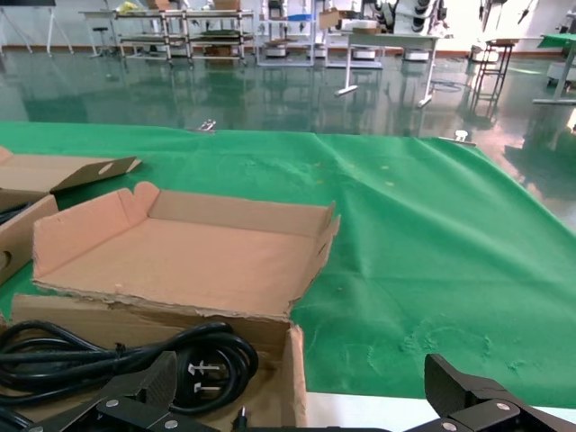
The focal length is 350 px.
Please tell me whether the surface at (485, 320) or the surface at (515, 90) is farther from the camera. surface at (515, 90)
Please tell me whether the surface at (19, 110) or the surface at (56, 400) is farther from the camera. surface at (19, 110)
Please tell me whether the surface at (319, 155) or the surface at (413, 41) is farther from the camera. surface at (413, 41)
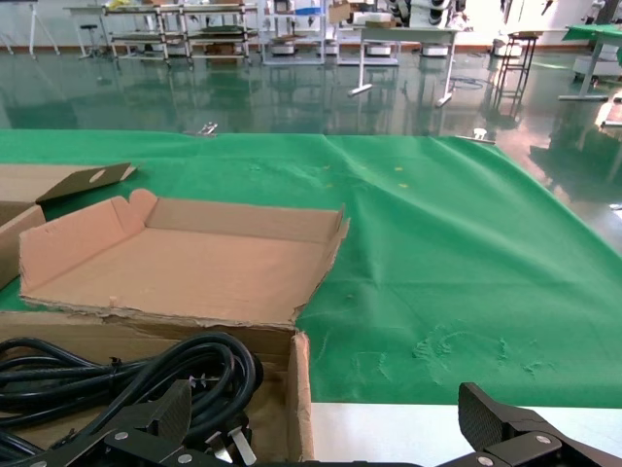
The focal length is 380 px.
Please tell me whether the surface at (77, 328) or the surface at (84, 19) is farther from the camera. surface at (84, 19)
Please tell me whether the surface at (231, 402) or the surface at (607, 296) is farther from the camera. surface at (607, 296)
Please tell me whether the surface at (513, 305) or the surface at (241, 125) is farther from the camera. surface at (241, 125)
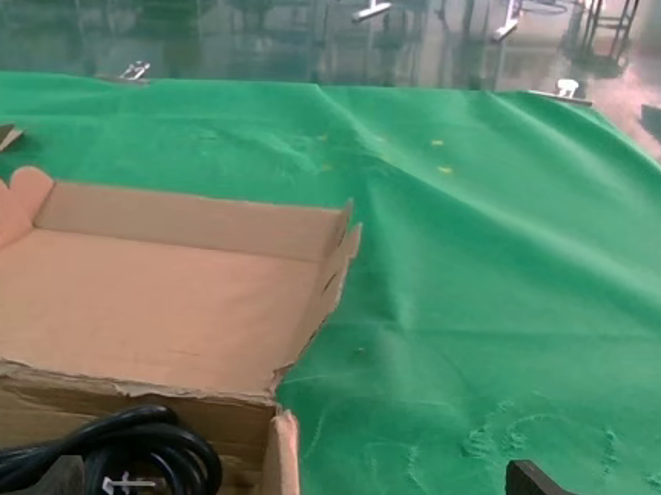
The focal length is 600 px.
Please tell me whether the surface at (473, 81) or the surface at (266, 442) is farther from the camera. surface at (473, 81)
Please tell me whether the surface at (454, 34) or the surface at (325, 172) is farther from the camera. surface at (454, 34)
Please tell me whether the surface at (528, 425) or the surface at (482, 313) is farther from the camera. surface at (482, 313)
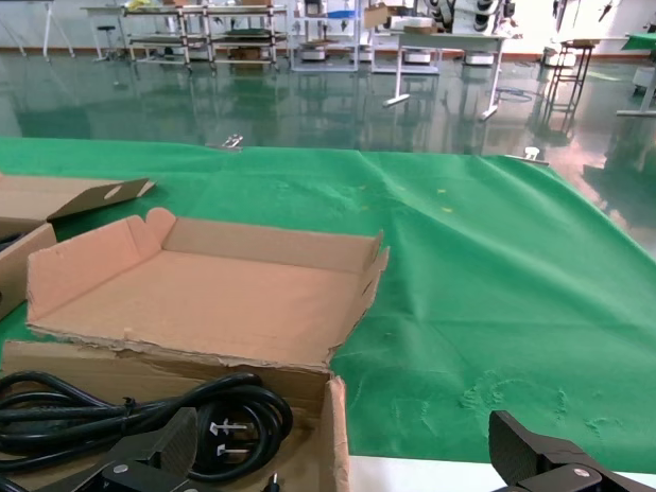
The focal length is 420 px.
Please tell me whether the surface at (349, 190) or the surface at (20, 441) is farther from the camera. surface at (349, 190)
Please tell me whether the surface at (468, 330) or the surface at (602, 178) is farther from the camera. surface at (602, 178)
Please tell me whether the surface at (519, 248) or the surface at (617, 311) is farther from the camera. surface at (519, 248)
